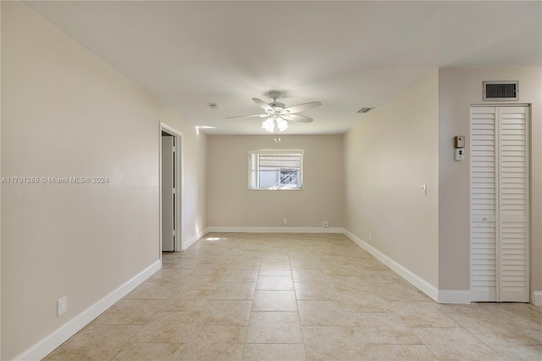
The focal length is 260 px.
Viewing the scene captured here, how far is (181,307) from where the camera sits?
2.69 meters

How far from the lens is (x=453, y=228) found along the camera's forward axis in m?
2.79

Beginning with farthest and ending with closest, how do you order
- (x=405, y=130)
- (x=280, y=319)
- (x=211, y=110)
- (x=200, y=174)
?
(x=200, y=174) → (x=211, y=110) → (x=405, y=130) → (x=280, y=319)

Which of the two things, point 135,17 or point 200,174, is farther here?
point 200,174

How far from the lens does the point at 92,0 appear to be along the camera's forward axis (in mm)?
1744

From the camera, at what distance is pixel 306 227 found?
21.9ft

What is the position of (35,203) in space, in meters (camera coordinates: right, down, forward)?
(-1.67, 0.17, 1.87)

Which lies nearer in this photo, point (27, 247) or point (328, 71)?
point (27, 247)

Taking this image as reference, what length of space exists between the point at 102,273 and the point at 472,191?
12.7 feet

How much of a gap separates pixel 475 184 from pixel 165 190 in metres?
4.56

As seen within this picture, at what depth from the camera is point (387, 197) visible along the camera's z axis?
13.4ft

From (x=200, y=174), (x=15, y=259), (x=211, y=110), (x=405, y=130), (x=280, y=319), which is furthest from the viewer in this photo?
(x=200, y=174)

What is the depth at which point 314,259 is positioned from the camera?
14.4ft

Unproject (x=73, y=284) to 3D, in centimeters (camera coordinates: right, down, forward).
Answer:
(-165, 87, 221)

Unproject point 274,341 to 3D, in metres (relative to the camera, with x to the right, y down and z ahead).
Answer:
(0.03, 1.28, 2.10)

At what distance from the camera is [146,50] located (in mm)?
2400

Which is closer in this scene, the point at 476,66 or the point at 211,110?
the point at 476,66

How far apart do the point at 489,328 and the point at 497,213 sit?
1164 mm

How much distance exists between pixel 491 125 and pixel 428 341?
89.6 inches

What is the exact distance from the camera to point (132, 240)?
3162mm

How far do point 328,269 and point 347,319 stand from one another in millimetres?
1416

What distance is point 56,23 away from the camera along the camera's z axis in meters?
2.00

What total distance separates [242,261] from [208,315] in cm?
175
